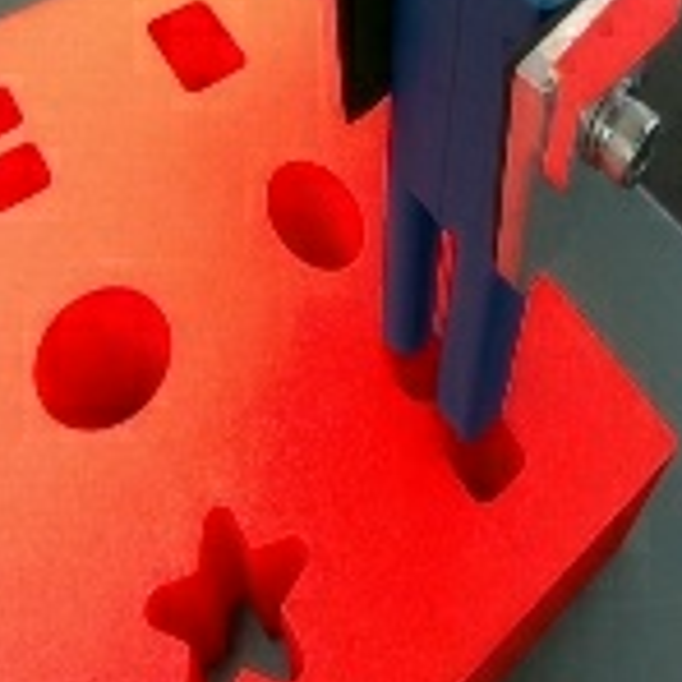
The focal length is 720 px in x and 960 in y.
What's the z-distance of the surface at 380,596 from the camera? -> about 17.3 centimetres
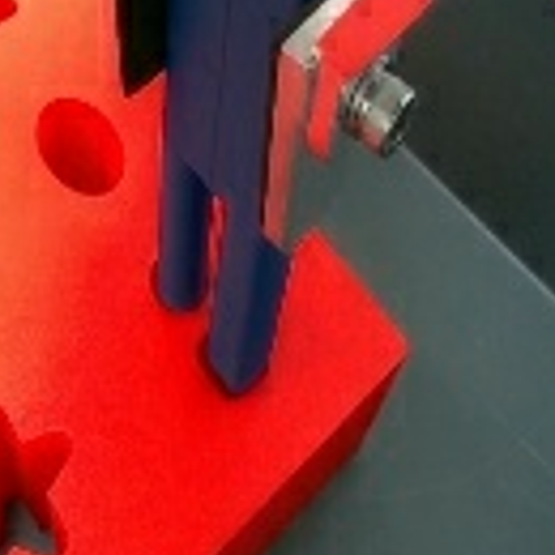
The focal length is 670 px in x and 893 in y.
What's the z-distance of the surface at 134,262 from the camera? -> about 20.3 centimetres
